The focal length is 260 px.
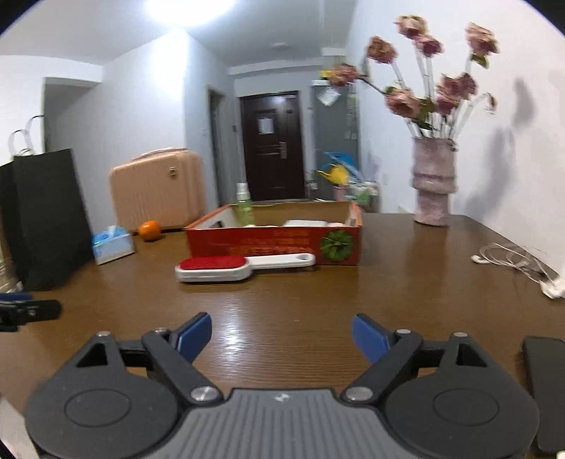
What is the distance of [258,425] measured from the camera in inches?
1.91

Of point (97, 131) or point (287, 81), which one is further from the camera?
point (287, 81)

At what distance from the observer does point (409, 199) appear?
140.0cm

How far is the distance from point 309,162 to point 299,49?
217.5 cm

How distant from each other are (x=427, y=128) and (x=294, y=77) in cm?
467.1

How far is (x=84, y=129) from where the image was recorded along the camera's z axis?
2.65 m

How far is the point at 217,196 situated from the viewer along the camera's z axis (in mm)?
3796

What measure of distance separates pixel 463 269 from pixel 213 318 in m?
0.42

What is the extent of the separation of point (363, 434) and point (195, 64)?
3.83m

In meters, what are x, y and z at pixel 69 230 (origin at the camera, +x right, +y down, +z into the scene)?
(-0.566, -0.062, 0.522)

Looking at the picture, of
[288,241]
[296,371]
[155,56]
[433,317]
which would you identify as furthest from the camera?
[155,56]

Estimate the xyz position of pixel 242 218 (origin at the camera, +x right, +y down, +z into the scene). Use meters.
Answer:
(-0.101, -0.088, 0.648)

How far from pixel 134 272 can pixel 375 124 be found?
7.353ft

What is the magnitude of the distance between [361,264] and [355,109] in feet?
9.86

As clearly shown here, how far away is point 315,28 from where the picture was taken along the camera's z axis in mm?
2552

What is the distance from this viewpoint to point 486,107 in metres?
0.51

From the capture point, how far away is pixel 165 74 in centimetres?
236.1

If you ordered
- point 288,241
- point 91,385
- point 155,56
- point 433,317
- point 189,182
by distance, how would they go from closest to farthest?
point 91,385 < point 433,317 < point 288,241 < point 189,182 < point 155,56

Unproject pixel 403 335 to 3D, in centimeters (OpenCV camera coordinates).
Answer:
(4.8, 3.3, 9.5)

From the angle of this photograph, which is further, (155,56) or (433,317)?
(155,56)

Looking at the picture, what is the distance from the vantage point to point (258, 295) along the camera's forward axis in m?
0.38

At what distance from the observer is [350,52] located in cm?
252.3

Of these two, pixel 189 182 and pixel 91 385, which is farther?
pixel 189 182
